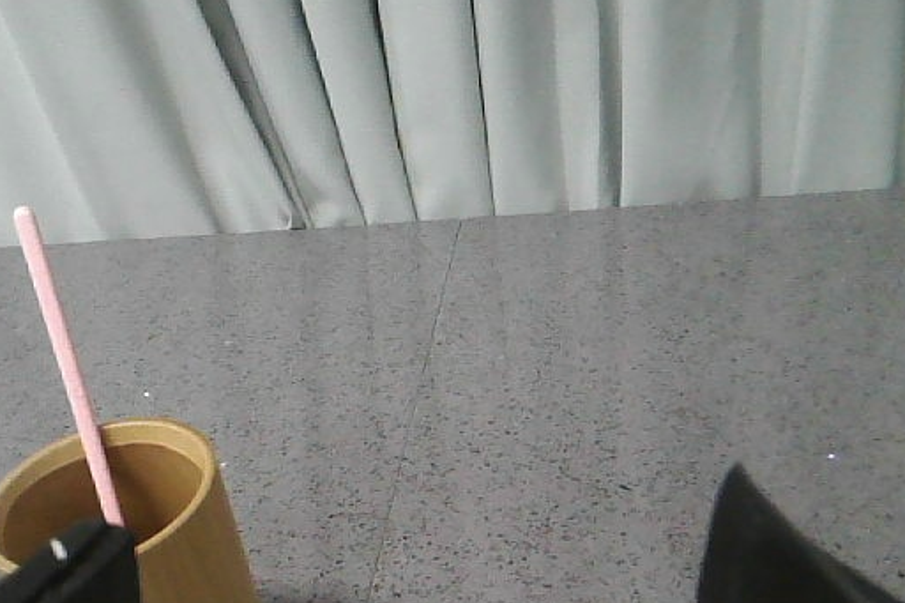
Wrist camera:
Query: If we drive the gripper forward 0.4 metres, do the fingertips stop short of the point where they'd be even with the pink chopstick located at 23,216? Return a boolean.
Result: false
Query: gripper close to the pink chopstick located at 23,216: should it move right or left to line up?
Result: left
